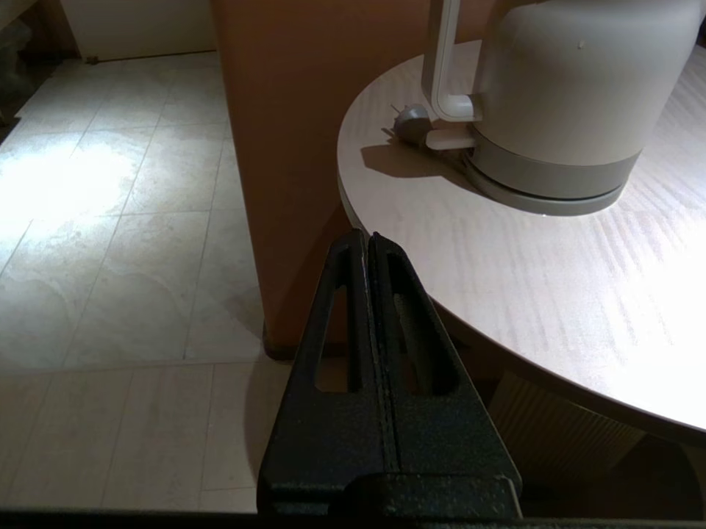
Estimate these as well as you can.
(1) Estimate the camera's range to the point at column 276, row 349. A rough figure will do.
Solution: 123 cm.
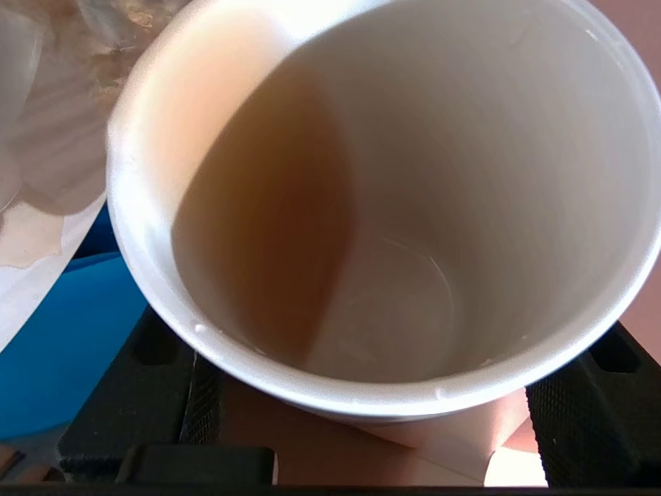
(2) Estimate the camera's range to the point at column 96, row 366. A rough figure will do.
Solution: 59 cm.
